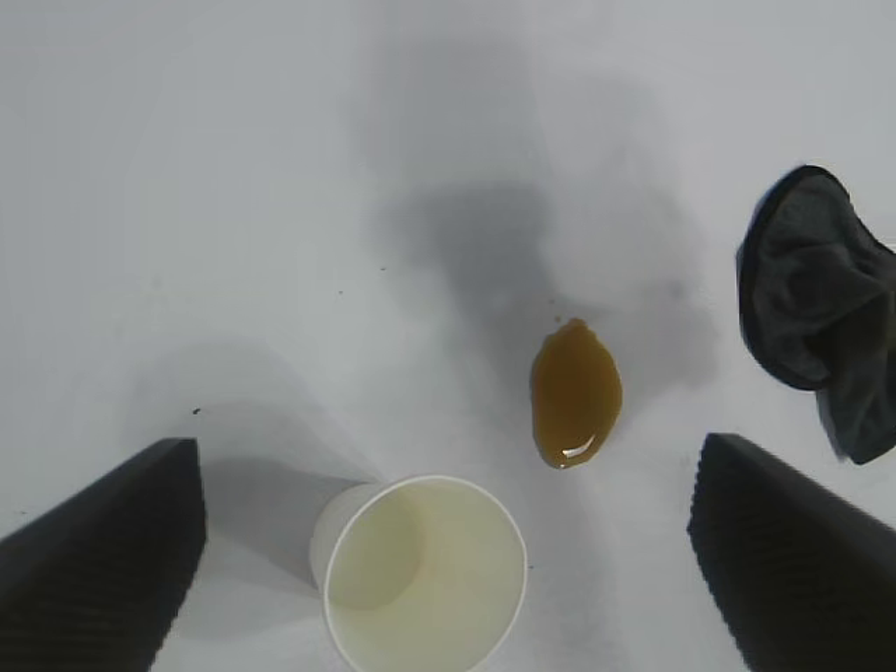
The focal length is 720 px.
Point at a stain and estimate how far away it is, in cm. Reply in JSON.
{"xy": [577, 385], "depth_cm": 36.2}
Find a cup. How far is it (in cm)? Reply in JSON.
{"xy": [417, 559], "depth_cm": 32.0}
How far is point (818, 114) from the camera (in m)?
0.447
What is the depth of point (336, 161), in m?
0.330
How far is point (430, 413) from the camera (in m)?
0.330
